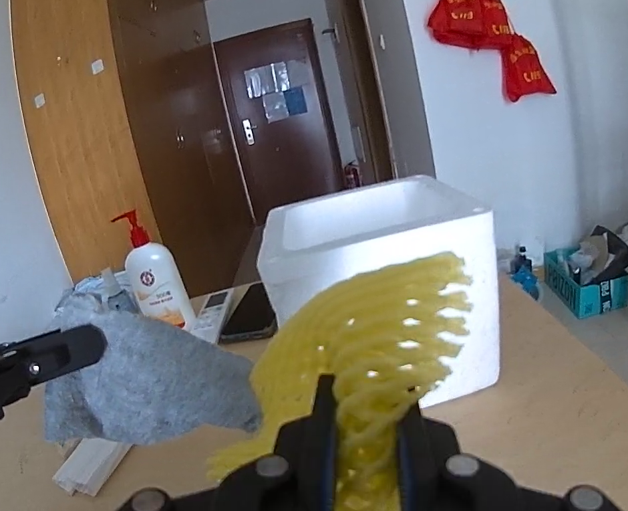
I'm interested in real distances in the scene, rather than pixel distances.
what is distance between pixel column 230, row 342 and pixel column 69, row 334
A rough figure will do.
0.4 m

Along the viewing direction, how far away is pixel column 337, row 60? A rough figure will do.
3.8 m

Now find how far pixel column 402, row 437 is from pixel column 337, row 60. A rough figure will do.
4.2 m

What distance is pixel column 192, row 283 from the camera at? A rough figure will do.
2.1 m

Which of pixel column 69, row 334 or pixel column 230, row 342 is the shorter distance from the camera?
Pixel column 69, row 334

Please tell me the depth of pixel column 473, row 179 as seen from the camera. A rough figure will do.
1.7 m

